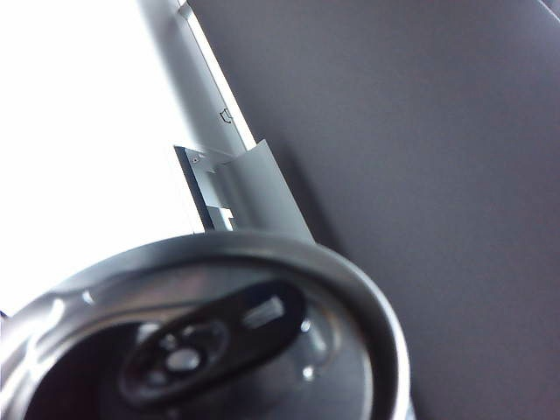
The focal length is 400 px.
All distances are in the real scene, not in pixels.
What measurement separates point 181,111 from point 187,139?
0.05 metres

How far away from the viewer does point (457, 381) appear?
0.35 meters

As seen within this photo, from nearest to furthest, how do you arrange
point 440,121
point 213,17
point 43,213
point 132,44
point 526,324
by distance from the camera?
point 43,213 < point 526,324 < point 440,121 < point 132,44 < point 213,17

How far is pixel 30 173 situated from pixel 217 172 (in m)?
0.21

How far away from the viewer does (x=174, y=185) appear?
0.38 m

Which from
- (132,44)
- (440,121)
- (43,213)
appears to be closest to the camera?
(43,213)

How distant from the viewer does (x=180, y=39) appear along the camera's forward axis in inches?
23.08

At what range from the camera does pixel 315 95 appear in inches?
18.58

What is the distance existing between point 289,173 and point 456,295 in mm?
226

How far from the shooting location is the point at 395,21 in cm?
42.5

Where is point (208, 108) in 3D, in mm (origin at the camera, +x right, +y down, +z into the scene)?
(-102, -134, 530)

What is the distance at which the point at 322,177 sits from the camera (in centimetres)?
45.5

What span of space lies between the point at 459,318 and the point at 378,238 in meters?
0.10

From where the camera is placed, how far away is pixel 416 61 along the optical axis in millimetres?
408

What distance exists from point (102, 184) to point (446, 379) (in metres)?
0.34

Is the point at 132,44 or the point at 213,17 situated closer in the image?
the point at 132,44

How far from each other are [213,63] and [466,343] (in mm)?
483

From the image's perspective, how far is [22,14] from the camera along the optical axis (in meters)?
0.35

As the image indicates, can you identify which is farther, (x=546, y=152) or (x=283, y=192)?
(x=283, y=192)

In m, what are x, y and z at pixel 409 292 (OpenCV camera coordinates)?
(0.121, 0.081, 0.385)

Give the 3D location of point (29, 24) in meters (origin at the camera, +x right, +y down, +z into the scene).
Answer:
(-0.227, -0.164, 0.353)

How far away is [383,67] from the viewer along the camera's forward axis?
1.403ft

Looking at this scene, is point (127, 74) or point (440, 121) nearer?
point (440, 121)
